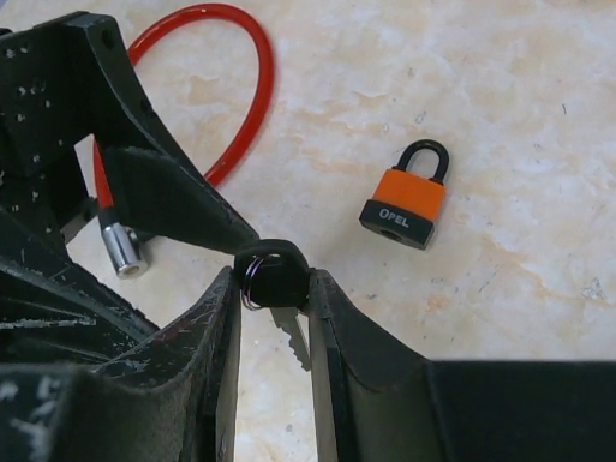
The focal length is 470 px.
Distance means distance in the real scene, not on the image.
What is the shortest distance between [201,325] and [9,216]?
88 mm

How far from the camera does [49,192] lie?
208 millimetres

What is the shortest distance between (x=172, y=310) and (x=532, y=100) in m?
0.297

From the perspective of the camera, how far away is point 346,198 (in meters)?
0.338

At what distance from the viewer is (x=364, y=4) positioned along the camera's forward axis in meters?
0.374

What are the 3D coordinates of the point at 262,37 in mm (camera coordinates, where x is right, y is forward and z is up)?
(-38, 386, 161)

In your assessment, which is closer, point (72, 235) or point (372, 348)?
point (372, 348)

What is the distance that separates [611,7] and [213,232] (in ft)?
1.001

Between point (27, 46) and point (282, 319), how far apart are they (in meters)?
0.138

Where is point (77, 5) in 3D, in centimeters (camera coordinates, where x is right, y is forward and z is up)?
(-24.7, 48.4, 24.2)

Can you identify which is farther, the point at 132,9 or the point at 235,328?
the point at 132,9

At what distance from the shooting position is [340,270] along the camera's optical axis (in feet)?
1.069

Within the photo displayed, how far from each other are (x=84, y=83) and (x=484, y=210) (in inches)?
9.55

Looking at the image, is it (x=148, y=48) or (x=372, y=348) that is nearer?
(x=372, y=348)

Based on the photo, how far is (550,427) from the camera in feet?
0.108

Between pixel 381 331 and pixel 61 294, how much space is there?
0.106 meters

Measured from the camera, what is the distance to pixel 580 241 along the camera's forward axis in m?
0.285

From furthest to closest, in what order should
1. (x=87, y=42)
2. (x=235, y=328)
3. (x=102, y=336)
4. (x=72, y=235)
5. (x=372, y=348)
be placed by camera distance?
(x=72, y=235), (x=87, y=42), (x=102, y=336), (x=235, y=328), (x=372, y=348)

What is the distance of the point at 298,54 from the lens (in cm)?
38.1

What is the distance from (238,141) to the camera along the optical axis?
0.366 meters

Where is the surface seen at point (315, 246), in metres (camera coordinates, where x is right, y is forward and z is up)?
(0.005, 0.336, -0.011)

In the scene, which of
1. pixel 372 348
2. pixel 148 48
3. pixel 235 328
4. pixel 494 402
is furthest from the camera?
pixel 148 48

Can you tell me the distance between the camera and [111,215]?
1.218ft
